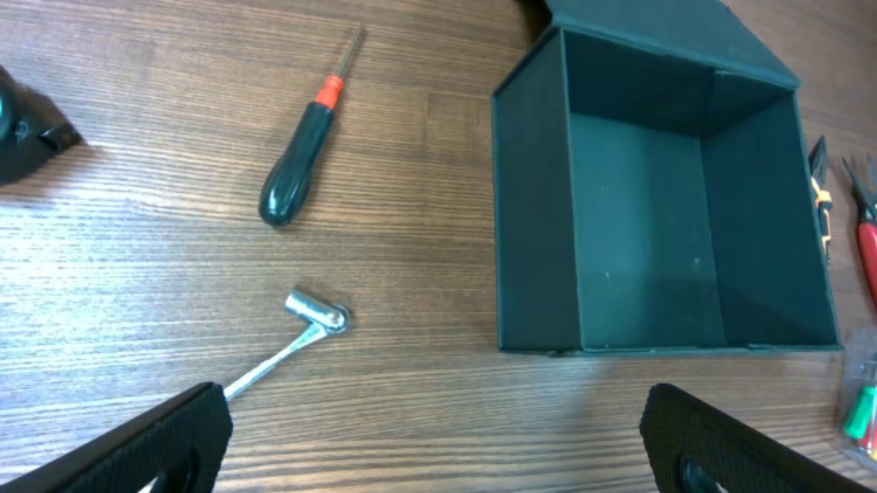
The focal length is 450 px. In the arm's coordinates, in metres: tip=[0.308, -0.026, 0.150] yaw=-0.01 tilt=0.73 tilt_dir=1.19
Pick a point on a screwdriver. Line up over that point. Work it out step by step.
Screwdriver: pixel (288, 184)
Spot straight below the gripper: (345, 366)
Offset right in the picture ≈ -0.038 m
Offset up in the picture ≈ 0.096 m
Picture right, in the arm's axes = (cos(yaw), sin(yaw)) = (cos(-0.01), sin(-0.01)) = (1.000, -0.010)
Picture up, in the arm's axes = (-sin(yaw), cos(yaw)) = (0.010, 1.000)
Move = offset right × picture right + offset up × picture up = -0.038 × (1.000, -0.010) + 0.096 × (0.010, 1.000) = (-0.037, 0.096) m
Target = tip + move = (0.308, -0.026) + (-0.037, 0.096) = (0.271, 0.070) m
Distance to move = √((-0.037)² + 0.096²) = 0.103 m
Lined up to begin with (within 0.02 m)? 0.103 ≥ 0.02, so no
